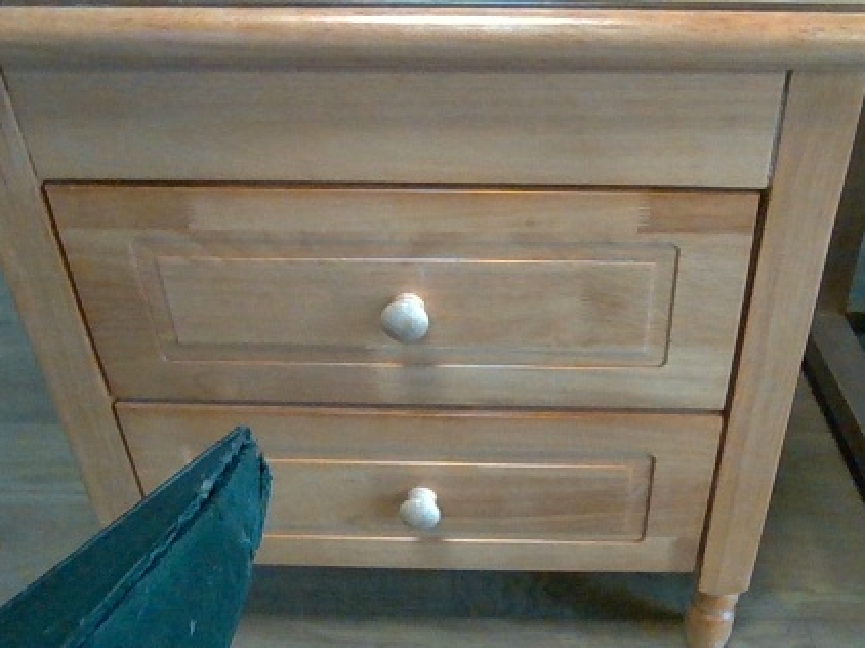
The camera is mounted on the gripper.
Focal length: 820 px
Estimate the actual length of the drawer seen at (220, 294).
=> 36.9 centimeters
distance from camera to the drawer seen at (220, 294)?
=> 44.9 centimeters
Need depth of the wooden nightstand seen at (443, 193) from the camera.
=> 41.8 centimeters
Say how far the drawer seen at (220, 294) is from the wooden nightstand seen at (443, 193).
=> 14.0 centimeters
